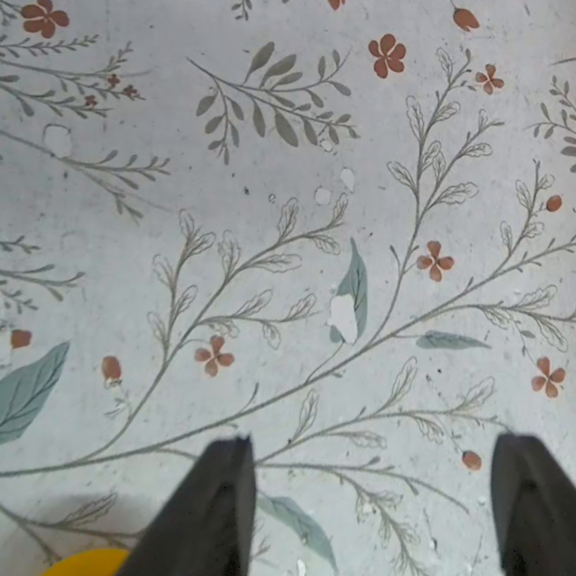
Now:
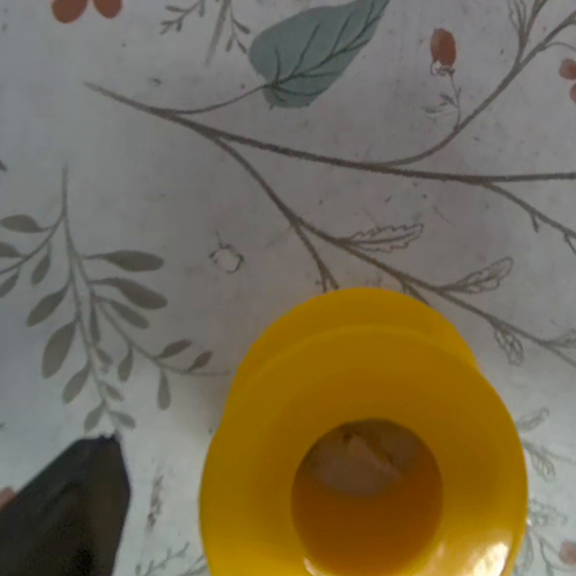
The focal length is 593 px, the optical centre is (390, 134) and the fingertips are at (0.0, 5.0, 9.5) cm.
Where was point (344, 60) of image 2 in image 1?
[42, 398]
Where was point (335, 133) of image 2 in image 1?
[42, 449]
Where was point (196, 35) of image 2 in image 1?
out of view
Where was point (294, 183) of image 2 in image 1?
[17, 495]
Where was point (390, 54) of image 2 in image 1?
[75, 384]
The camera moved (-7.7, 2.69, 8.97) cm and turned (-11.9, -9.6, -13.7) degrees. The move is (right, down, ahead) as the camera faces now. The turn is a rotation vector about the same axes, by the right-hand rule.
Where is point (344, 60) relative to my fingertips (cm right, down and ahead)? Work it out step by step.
Match in image 1: (42, 398)
Lens distortion: small
Without the rotation = (42, 398) rotated by (11.9, 9.6, 13.7) degrees = (147, 182)
Parallax in x = 147 - 344 = -197 px
Pixels from centre = 147 - 390 = -243 px
Depth = (focal length × move right - pixels from centre × move ahead) / parallax = (593 × (-7.7) - (-243) × 8.97) / (-197) = (-4566.1 - (-2179.71)) / (-197) = -2386.39 / (-197) = 12.1 cm
Right of the camera = (x - centre x) × depth / focal length = (344 - 390) × 12.1 / 593 = -0.9 cm
Down from the camera = (y - centre y) × depth / focal length = (60 - 134) × 12.1 / 593 = -1.5 cm
From the fingertips = (right, down, depth) - fingertips = (-0.9, -1.5, 12.1) - (0.0, 5.0, 9.5) = (-0.9, -6.5, 2.6) cm
If I closed now, would that point be between the fingertips? no
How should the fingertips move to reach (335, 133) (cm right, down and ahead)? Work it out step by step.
Match in image 1: (42, 449)
Lens distortion: small
Without the rotation = (42, 449) rotated by (11.9, 9.6, 13.7) degrees = (141, 223)
Parallax in x = 141 - 335 = -194 px
Pixels from centre = 141 - 390 = -249 px
Depth = (focal length × move right - pixels from centre × move ahead) / parallax = (593 × (-7.7) - (-249) × 8.97) / (-194) = (-4566.1 - (-2233.53)) / (-194) = -2332.57 / (-194) = 12.0 cm
Right of the camera = (x - centre x) × depth / focal length = (335 - 390) × 12.0 / 593 = -1.1 cm
Down from the camera = (y - centre y) × depth / focal length = (133 - 134) × 12.0 / 593 = 0.0 cm
From the fingertips = (right, down, depth) - fingertips = (-1.1, 0.0, 12.0) - (0.0, 5.0, 9.5) = (-1.1, -5.0, 2.5) cm
If I closed now, would that point be between the fingertips? no
